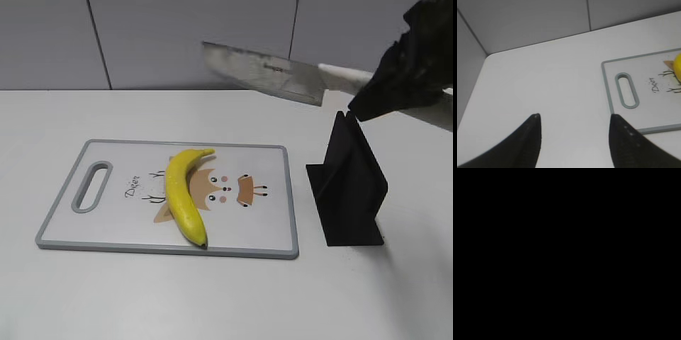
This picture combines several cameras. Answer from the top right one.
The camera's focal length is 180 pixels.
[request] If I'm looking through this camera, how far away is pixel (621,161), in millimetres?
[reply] 96 millimetres from the camera.
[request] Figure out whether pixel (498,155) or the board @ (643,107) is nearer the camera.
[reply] Going with pixel (498,155).
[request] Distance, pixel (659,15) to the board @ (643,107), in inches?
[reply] ~15.1 inches
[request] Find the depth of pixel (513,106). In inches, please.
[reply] Depth: 19.6 inches.
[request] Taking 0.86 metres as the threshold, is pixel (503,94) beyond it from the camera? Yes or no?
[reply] No
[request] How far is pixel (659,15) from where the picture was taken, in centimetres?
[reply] Maybe 61.7 centimetres.
